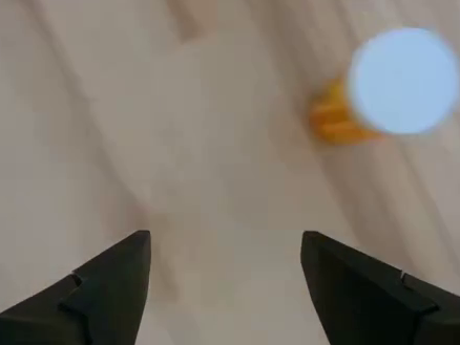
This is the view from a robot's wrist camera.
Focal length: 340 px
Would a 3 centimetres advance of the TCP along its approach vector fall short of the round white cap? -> Yes.
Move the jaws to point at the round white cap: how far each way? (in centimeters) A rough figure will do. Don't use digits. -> Seven centimetres to the right, five centimetres up.
